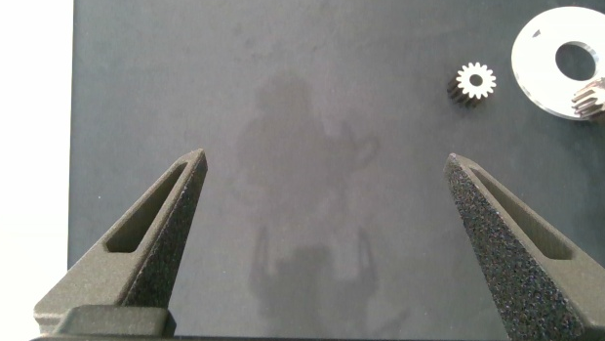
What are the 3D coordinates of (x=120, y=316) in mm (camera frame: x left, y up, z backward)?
(36, -29, -62)

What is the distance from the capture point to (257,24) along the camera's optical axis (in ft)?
1.26

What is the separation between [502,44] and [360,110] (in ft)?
0.63

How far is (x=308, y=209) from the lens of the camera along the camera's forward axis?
0.34 metres

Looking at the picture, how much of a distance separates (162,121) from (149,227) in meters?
0.31

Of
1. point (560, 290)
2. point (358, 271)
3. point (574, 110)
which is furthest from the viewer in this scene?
point (574, 110)

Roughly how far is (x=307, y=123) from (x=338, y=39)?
11.3 cm

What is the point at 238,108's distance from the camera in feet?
1.20

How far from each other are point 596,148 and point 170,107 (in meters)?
0.48

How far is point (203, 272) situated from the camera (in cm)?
33.1

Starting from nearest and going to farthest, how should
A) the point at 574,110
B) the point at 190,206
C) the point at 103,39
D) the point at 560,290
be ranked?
the point at 560,290, the point at 190,206, the point at 574,110, the point at 103,39

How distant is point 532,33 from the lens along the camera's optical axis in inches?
14.84

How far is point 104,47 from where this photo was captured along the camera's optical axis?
0.38m

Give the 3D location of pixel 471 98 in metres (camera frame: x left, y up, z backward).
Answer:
(-0.182, 0.078, -0.341)

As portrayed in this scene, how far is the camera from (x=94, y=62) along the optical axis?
376 millimetres

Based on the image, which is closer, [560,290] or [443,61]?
[560,290]

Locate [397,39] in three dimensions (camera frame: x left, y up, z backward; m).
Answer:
(-0.115, 0.158, -0.382)

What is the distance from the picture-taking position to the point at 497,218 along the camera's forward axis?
92 mm

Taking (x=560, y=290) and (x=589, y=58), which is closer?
(x=560, y=290)

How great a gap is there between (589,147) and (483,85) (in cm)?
14.2

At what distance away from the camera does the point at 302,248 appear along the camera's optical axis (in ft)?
1.10

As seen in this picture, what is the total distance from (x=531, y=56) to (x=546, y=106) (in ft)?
0.21

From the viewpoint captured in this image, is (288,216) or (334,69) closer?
(288,216)
